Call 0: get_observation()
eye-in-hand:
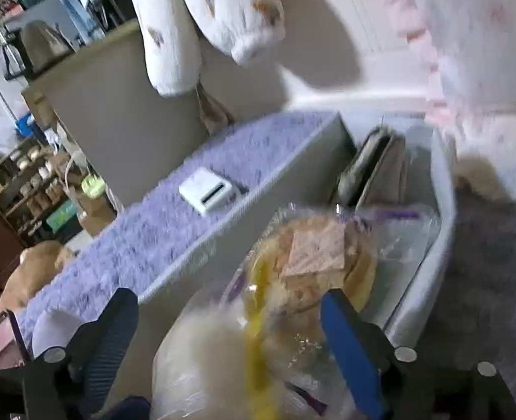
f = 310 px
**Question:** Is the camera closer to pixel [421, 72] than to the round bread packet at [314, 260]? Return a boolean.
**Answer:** false

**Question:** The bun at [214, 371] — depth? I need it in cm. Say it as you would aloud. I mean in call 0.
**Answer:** fourteen centimetres

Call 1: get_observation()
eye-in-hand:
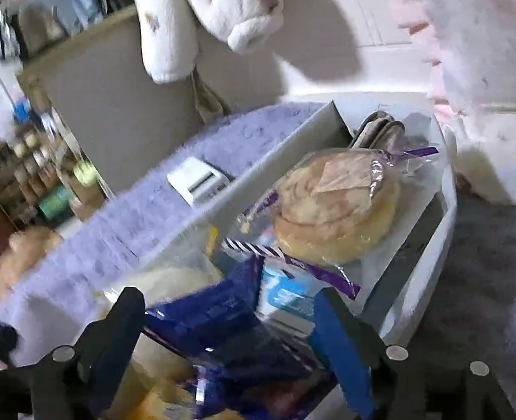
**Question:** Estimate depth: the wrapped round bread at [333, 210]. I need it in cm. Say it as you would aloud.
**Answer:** seventeen centimetres

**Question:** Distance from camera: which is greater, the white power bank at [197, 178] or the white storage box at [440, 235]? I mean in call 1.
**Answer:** the white power bank

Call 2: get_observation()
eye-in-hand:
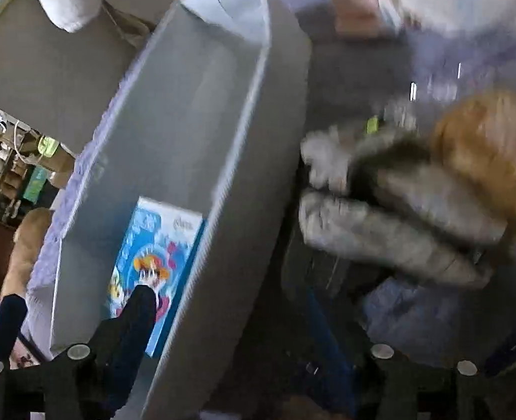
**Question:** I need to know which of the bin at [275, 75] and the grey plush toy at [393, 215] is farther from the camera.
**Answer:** the bin

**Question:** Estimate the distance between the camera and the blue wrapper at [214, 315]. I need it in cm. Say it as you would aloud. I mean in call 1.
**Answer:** fifteen centimetres

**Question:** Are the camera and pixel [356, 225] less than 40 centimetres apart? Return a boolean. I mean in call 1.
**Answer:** true

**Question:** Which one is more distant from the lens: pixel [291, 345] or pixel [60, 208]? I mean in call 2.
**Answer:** pixel [60, 208]

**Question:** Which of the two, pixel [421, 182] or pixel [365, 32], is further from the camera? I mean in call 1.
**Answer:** pixel [365, 32]

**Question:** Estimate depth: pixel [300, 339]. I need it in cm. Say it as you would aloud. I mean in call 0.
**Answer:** fifteen centimetres

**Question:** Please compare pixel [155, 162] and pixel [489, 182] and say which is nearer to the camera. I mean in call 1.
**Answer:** pixel [489, 182]

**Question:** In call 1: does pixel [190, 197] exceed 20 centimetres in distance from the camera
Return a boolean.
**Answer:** true

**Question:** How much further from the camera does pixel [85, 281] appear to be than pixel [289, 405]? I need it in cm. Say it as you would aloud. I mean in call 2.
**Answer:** six centimetres

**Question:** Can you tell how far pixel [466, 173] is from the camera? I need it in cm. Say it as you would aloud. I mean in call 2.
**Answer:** thirteen centimetres

